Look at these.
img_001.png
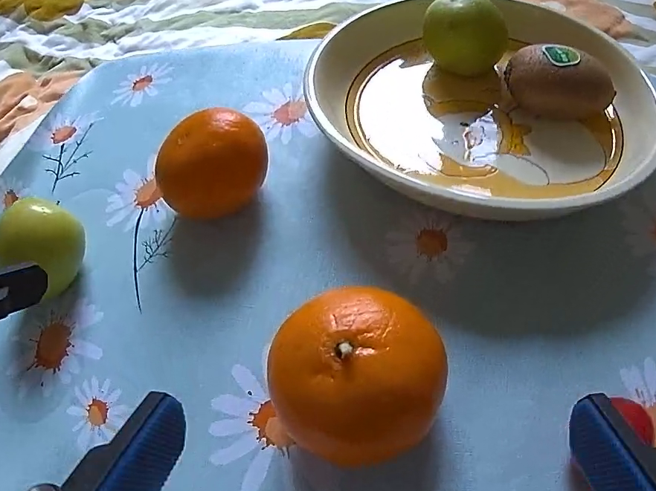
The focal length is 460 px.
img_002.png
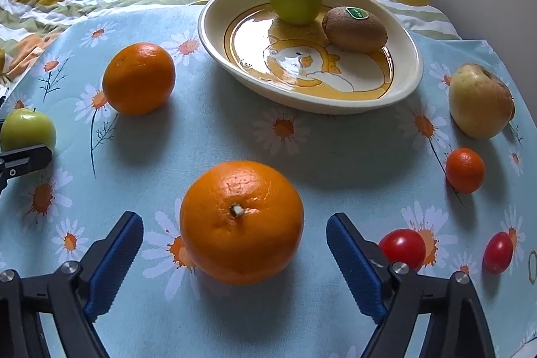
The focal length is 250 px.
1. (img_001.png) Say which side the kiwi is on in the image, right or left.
right
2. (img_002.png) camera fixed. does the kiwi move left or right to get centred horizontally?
left
